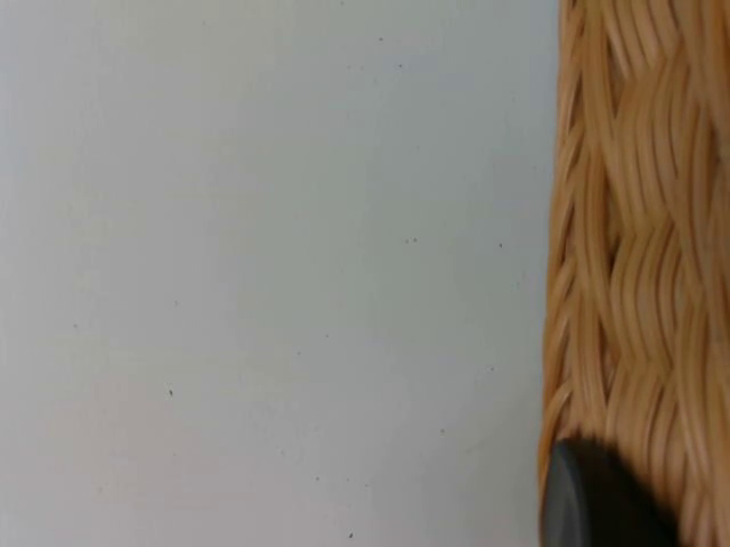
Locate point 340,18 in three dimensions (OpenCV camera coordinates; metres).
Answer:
(-0.009, -0.086, 0.226)

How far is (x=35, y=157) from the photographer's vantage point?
188 millimetres

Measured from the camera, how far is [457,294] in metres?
0.234

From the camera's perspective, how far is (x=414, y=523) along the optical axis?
226mm

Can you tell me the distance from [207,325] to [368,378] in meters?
0.054

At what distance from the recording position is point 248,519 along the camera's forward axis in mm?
204

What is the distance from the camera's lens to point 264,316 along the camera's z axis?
0.210 metres

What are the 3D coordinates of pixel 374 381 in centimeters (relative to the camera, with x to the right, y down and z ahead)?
(0.2, 3.0, 22.3)

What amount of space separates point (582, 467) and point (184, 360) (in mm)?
128

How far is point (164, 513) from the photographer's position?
7.68 inches

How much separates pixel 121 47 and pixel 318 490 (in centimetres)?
14.1

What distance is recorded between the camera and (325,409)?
216 millimetres

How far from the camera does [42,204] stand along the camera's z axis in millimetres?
187

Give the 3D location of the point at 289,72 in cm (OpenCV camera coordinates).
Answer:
(-2.5, -6.6, 21.7)

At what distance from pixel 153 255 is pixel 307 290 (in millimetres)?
46

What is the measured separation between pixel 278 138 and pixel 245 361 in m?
0.069

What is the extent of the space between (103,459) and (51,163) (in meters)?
0.081

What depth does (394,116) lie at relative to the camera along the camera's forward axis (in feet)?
0.758
